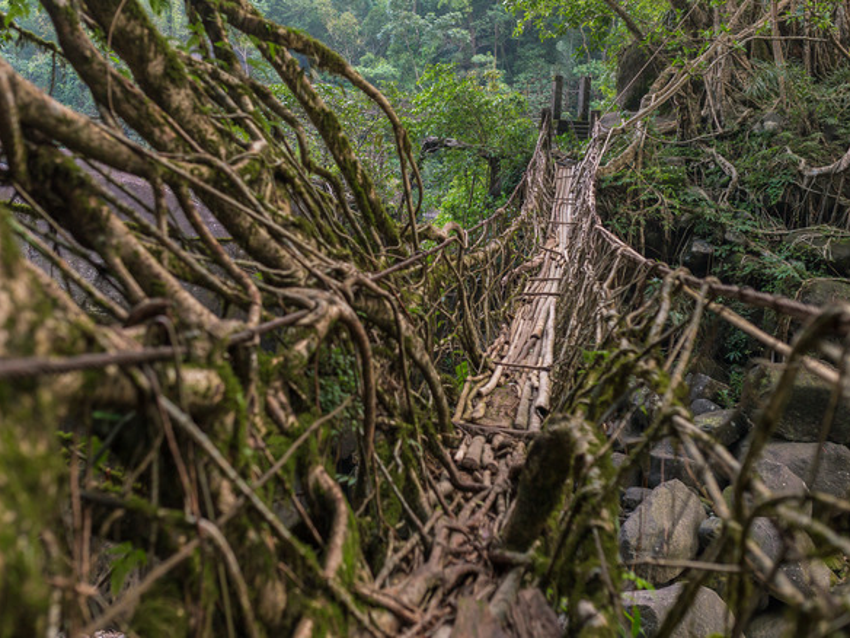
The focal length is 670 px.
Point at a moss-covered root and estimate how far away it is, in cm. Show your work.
Location: (545, 479)
Endpoints: (513, 549), (572, 417)
Size in the image = √((572 - 513)² + (549 - 417)²) = 145 px
Physical size ≈ 49.1 cm
Distance = focal length × physical size / size in the image = 670 × 49.1 / 145 = 226.9 cm
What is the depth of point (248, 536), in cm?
180.9
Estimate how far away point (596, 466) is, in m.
2.04
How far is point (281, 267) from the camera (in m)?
2.61
